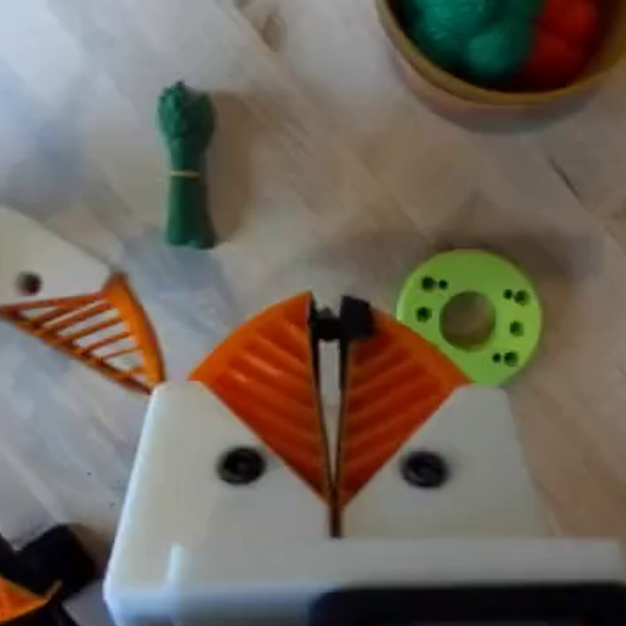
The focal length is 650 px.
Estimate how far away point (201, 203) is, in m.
0.424
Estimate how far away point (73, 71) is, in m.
0.431
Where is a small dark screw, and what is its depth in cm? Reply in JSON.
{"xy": [424, 468], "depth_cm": 13.3}
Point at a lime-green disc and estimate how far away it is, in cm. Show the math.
Position in the image: (466, 283)
Edges: (423, 264), (532, 354)
Span in the image = √((532 − 423)² + (354 − 264)²) = 141 px
Actual span ≈ 8.9 cm
Depth = focal length × actual span ÷ span in the image = 650 × 8.9 ÷ 141 = 41.0 cm
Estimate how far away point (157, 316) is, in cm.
43.8
